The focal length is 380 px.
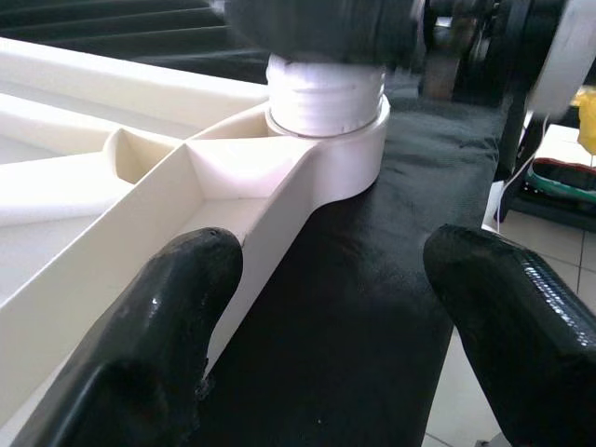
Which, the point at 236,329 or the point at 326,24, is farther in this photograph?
the point at 236,329

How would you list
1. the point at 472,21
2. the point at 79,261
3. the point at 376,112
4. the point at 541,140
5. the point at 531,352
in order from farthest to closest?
the point at 541,140 → the point at 376,112 → the point at 79,261 → the point at 472,21 → the point at 531,352

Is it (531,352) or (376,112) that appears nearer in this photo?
(531,352)

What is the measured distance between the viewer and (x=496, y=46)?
91 mm

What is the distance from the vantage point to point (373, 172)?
179 millimetres

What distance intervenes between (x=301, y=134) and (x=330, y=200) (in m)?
0.038

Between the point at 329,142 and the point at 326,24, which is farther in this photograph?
the point at 329,142

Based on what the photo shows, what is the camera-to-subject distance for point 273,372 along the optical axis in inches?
5.10

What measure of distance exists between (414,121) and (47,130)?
0.201 metres

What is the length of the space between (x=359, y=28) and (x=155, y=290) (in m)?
0.078

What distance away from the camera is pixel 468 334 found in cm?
8.0

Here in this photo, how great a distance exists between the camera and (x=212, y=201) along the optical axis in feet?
0.577

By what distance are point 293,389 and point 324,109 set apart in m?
0.100

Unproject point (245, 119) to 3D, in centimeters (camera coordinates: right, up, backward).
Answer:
(-2.4, 4.4, -16.4)

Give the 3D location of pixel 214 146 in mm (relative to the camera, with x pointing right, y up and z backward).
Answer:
(-36, 31, -155)

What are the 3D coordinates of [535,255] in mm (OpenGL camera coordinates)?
(44, -6, -71)

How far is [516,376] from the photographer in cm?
6.6

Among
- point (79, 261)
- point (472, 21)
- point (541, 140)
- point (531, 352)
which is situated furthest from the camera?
point (541, 140)

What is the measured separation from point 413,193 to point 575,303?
0.125m

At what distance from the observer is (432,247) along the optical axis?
9.9 centimetres

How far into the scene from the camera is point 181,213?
16.3cm

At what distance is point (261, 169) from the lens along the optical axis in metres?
0.159
